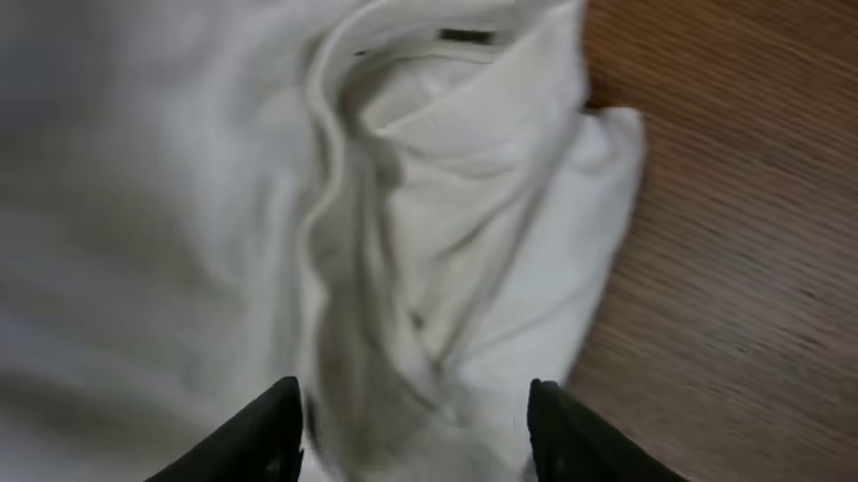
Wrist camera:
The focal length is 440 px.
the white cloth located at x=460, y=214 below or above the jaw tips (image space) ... Above.
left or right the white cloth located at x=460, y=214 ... Right.
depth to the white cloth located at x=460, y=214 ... 5.4 inches.
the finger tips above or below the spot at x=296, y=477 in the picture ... Above.
